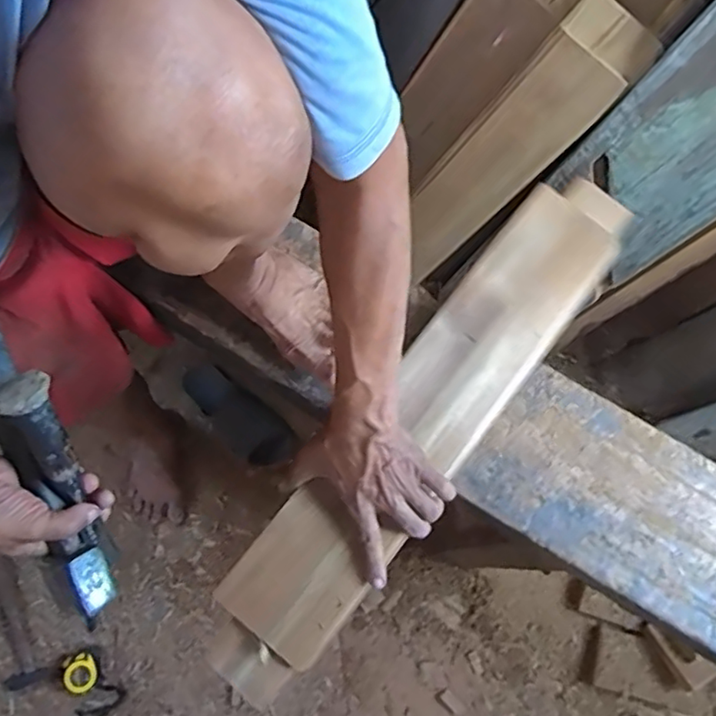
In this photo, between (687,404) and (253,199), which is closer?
(253,199)

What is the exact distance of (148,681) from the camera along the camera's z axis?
3.661ft

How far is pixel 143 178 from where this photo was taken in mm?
261

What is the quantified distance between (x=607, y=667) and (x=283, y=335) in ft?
3.036

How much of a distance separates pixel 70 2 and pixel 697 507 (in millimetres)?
728

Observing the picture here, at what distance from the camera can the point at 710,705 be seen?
1105 mm

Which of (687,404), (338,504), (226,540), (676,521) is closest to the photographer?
(338,504)

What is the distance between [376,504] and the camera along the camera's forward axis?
0.580 metres

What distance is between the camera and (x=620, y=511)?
26.32 inches

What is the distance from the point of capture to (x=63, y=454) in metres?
0.531

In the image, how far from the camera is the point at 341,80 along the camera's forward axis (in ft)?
1.049

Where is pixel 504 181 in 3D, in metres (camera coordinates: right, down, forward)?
(0.204, -0.247, 0.844)

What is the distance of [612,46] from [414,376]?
465 millimetres

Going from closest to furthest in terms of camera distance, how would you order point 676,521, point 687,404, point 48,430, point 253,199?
point 253,199, point 48,430, point 676,521, point 687,404

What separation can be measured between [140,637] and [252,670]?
0.700 m

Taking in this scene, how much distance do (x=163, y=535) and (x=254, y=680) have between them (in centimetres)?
70.6

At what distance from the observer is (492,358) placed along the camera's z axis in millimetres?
665

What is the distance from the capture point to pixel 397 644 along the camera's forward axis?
115.8cm

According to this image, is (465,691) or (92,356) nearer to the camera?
(92,356)

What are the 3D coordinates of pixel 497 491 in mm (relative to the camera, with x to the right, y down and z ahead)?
(153, 146, 664)

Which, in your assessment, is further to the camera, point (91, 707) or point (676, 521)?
point (91, 707)

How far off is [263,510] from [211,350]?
1.153 feet

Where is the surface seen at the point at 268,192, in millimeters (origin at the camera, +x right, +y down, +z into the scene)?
(-44, -80, 292)
